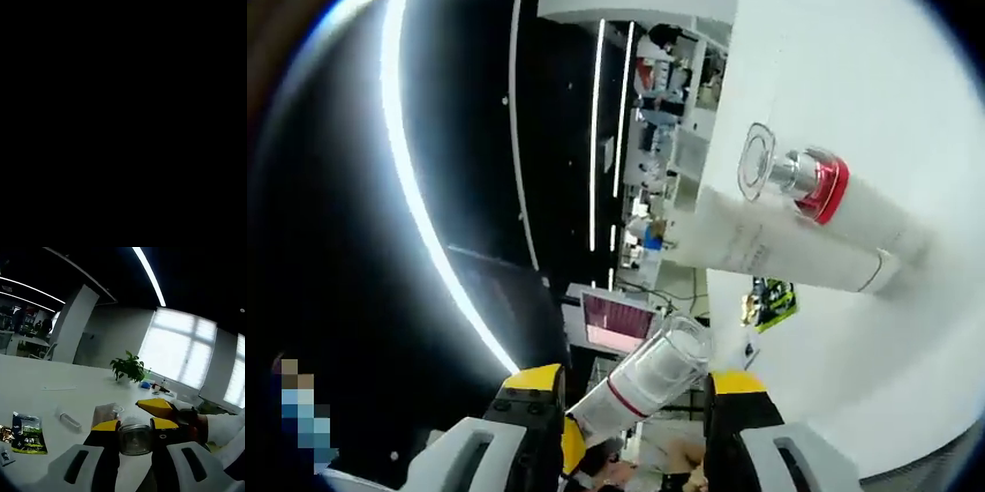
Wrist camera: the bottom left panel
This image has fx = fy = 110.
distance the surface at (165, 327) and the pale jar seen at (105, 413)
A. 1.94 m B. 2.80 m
B.

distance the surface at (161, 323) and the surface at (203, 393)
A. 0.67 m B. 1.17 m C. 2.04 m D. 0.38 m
C.

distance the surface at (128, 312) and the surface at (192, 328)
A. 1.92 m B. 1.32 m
A.

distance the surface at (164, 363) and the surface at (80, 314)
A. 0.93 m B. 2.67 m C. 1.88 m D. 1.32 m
B.

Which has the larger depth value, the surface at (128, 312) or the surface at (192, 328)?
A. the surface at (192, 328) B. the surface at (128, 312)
B.

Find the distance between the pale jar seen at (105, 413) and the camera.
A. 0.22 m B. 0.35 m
A.

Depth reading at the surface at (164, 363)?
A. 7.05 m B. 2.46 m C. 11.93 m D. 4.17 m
B.

